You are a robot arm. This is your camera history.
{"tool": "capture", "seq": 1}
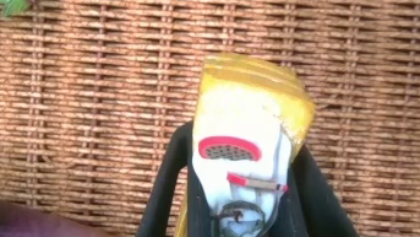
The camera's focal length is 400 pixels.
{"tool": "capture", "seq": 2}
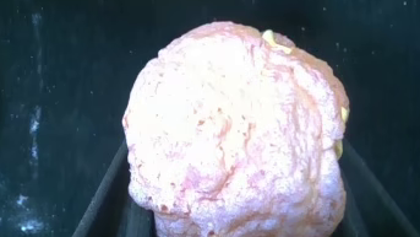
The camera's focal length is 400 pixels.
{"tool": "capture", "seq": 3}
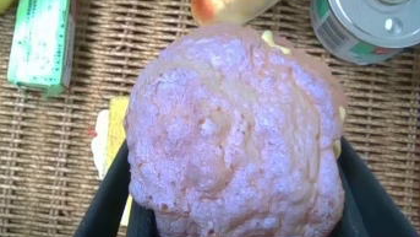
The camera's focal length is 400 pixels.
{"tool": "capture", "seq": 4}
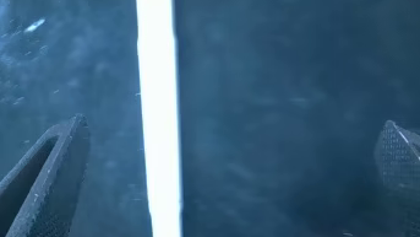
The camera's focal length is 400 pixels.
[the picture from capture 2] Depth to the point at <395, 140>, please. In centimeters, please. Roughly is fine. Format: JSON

{"answer_cm": 13}

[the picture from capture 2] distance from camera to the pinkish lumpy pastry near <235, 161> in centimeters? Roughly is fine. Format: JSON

{"answer_cm": 9}

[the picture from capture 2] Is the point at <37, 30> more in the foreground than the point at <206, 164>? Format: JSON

{"answer": false}

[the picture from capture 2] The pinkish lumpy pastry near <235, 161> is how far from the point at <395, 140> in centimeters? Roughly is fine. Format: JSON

{"answer_cm": 7}

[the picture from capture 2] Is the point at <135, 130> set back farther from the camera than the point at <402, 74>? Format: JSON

{"answer": false}

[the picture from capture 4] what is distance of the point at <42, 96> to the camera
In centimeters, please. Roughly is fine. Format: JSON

{"answer_cm": 22}

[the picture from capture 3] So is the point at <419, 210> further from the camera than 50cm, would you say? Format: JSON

{"answer": false}

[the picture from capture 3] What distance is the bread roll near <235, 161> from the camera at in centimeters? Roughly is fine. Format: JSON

{"answer_cm": 8}

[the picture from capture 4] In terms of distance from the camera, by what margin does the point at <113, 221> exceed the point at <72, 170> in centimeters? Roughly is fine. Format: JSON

{"answer_cm": 13}

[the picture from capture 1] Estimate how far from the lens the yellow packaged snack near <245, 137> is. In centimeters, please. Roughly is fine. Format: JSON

{"answer_cm": 9}

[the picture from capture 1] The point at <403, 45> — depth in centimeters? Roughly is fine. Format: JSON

{"answer_cm": 19}

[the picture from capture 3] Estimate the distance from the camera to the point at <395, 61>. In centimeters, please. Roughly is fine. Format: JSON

{"answer_cm": 24}

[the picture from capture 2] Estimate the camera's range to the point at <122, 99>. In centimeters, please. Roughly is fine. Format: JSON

{"answer_cm": 14}

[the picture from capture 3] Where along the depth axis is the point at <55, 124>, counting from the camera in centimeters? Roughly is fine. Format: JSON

{"answer_cm": 23}

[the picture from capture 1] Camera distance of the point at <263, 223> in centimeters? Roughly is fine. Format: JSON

{"answer_cm": 9}

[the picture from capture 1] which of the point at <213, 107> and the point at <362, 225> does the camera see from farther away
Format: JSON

{"answer": "point at <362, 225>"}

